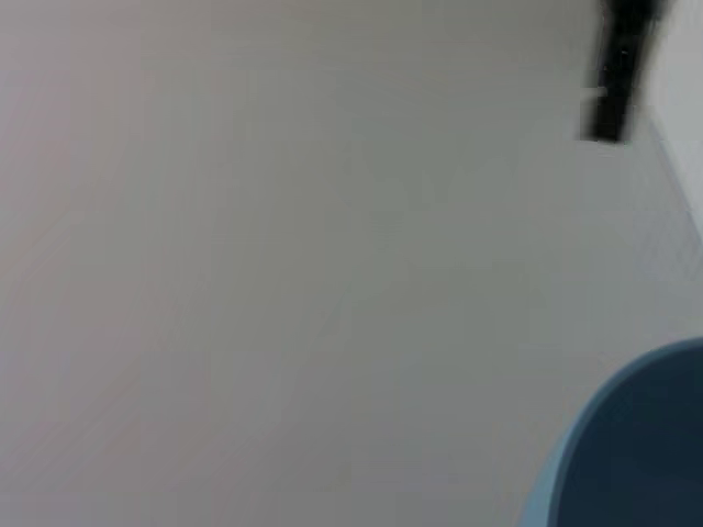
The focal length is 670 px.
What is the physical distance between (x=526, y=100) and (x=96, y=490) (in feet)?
1.731

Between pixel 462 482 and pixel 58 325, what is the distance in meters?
0.298

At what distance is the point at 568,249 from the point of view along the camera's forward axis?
1.884ft

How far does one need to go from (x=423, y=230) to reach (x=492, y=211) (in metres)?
0.069

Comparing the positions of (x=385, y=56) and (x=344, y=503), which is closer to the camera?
(x=344, y=503)

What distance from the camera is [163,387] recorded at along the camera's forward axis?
1.513ft

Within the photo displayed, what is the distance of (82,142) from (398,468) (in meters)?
0.364

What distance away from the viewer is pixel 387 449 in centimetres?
45.7

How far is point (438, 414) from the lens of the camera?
47.6 cm

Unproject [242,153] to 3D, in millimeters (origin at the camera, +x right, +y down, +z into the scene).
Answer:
(-90, -100, 591)

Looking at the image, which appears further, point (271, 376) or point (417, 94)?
point (417, 94)

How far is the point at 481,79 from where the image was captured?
0.695 meters

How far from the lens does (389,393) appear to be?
48.0 cm

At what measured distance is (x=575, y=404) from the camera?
0.487 metres

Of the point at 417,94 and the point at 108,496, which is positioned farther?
the point at 417,94

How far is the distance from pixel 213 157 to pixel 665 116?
17.35 inches

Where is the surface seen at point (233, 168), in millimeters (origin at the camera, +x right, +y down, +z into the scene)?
(-96, -85, 579)

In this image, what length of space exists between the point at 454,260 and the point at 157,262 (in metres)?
0.237

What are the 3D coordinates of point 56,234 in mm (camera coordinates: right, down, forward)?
(-216, -24, 507)

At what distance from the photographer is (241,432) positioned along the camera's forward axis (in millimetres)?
452

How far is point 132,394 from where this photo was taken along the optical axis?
17.80 inches
